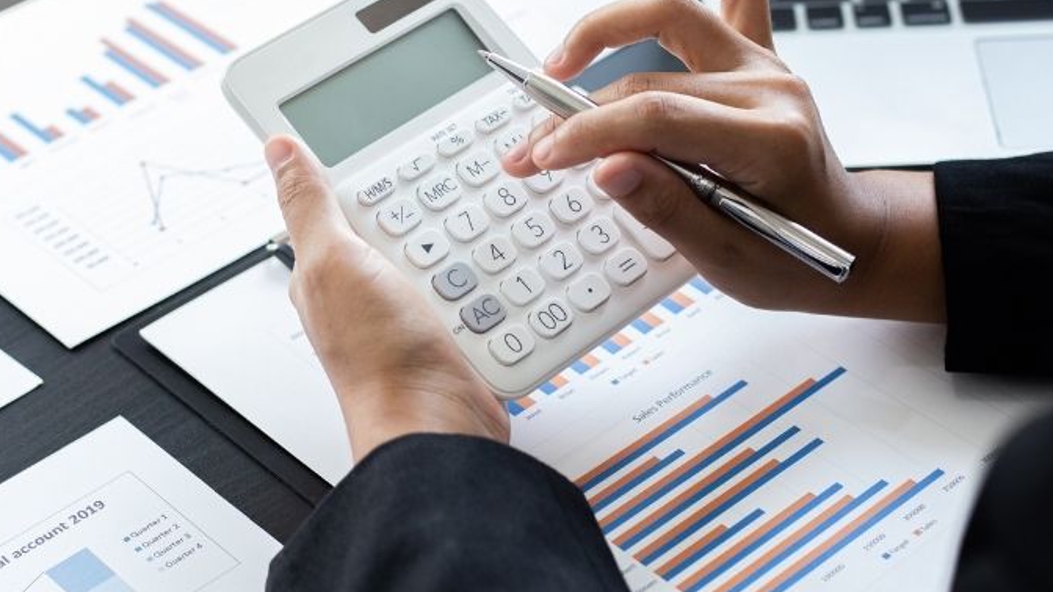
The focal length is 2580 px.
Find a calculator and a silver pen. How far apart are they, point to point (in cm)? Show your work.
Calculator: pixel (453, 176), depth ≈ 81.2 cm
Silver pen: pixel (698, 179), depth ≈ 77.5 cm
Offset across the image ≈ 7.4 cm
Depth offset = 81.2 − 77.5 = 3.7 cm
Distance = √(offset across the image² + depth offset²) = √(7.4² + 3.7²) = 8.3 cm
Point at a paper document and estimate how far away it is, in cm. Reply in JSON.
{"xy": [140, 99], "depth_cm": 95.5}
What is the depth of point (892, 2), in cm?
96.2
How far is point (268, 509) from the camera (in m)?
0.778
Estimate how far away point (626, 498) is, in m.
0.771
